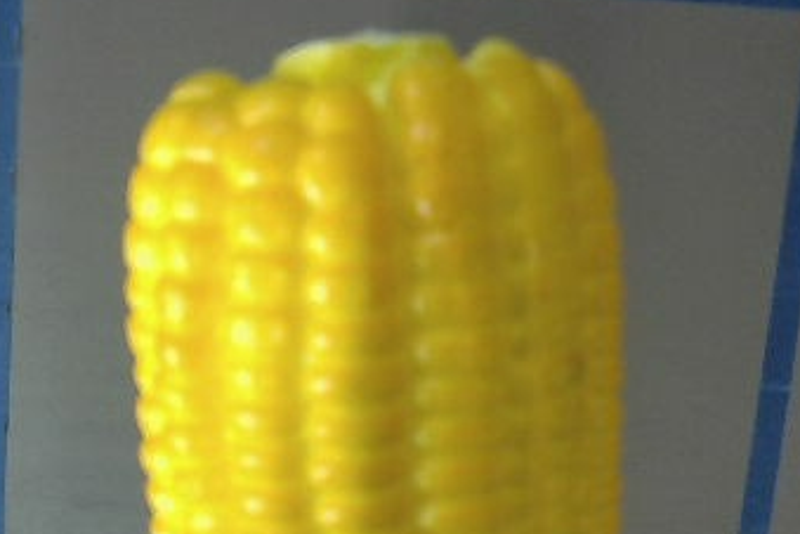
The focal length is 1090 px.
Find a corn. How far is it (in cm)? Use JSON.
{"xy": [374, 291], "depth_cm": 9.2}
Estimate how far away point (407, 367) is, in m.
0.094
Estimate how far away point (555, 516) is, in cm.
10.3
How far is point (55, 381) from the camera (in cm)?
33.4
